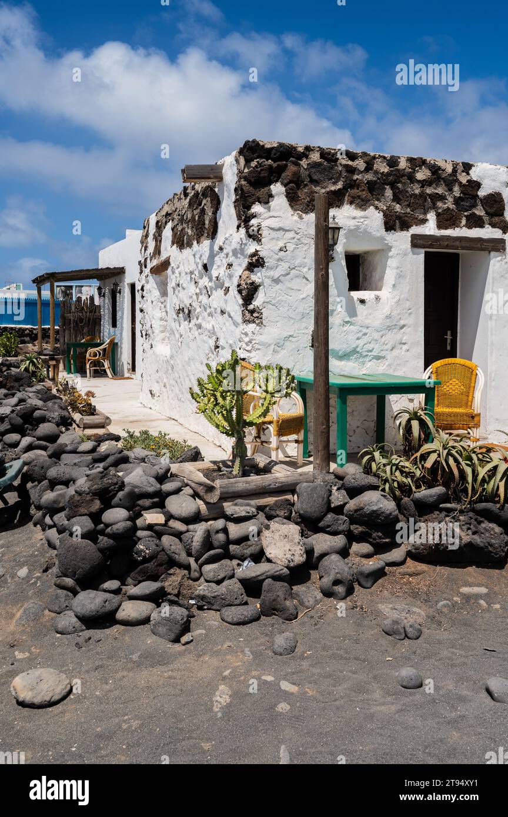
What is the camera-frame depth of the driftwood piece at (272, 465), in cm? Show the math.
Edges: (250, 457), (289, 474)
Actual span across the view ≈ 35.0 cm
Span in pixels = √((289 - 250)² + (474 - 457)²) = 43 px
Focal length ≈ 640 px
Depth = focal length × actual span / span in pixels = 640 × 35.0 / 43 = 520.9 cm
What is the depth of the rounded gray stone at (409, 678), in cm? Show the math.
Edges: (396, 678), (422, 678)
Actual span across the view ≈ 14.3 cm
Span in pixels = 422 - 396 = 26 px
Depth = focal length × actual span / span in pixels = 640 × 14.3 / 26 = 352.0 cm
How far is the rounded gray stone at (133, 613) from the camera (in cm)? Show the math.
Edges: (116, 613), (152, 613)
Actual span across the view ≈ 23.8 cm
Span in pixels = 152 - 116 = 36 px
Depth = focal length × actual span / span in pixels = 640 × 23.8 / 36 = 423.1 cm
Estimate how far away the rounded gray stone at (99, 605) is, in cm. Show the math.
Edges: (71, 605), (120, 605)
Actual span across the view ≈ 32.3 cm
Span in pixels = 120 - 71 = 49 px
Depth = focal length × actual span / span in pixels = 640 × 32.3 / 49 = 421.9 cm
